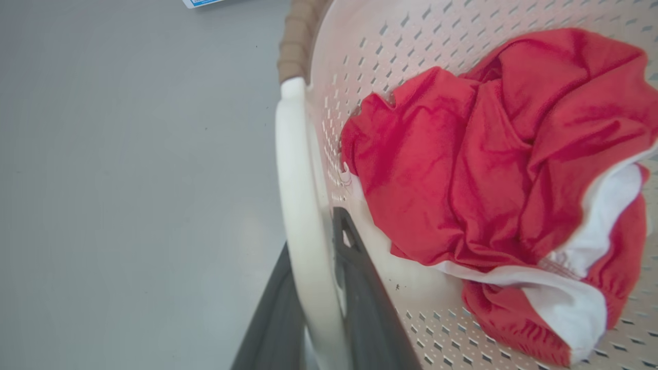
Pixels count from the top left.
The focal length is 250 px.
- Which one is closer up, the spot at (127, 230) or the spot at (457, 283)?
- the spot at (457, 283)
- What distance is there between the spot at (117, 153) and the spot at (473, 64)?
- 33.7 cm
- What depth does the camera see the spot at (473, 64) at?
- 19.4 cm
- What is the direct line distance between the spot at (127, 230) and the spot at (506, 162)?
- 33.4 cm
